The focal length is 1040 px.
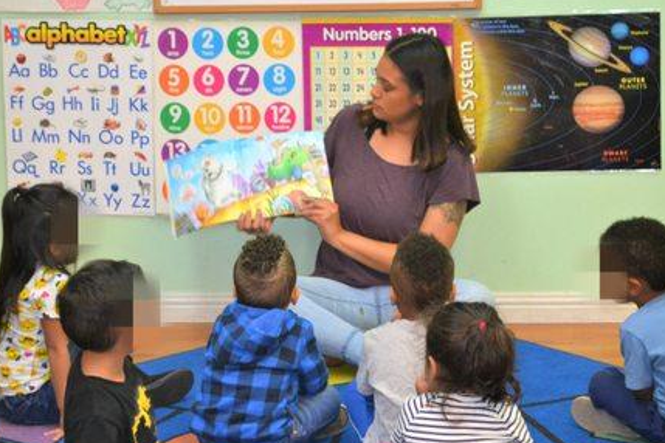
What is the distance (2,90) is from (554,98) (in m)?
1.97

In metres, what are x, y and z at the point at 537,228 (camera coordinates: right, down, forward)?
(0.73, 0.03, 3.75)

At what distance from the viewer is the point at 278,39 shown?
3653 mm

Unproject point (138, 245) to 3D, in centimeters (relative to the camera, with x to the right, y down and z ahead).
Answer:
(-71, 9, 378)

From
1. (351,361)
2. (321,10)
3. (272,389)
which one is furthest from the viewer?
(321,10)

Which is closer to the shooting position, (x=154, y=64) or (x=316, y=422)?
(x=316, y=422)

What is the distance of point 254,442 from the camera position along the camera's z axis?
2.44 m

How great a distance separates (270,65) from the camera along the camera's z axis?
12.0 feet

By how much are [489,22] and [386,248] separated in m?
1.06

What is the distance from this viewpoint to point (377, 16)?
11.9ft

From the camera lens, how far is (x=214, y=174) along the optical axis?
3.13 meters

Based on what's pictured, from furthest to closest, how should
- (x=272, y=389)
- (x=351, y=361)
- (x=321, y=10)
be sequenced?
(x=321, y=10) > (x=351, y=361) > (x=272, y=389)

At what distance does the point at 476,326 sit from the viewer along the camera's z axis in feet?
6.19

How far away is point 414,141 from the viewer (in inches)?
122

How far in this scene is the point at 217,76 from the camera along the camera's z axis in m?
3.67

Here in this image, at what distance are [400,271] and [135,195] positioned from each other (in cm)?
168

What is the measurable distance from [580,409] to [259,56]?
1.68 m

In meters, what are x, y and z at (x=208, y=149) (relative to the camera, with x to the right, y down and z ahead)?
(-0.38, -0.22, 3.17)

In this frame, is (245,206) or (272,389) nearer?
(272,389)

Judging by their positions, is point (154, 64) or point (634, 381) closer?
point (634, 381)

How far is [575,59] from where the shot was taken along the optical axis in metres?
3.65

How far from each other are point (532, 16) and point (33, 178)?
187 cm

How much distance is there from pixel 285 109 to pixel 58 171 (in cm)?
86
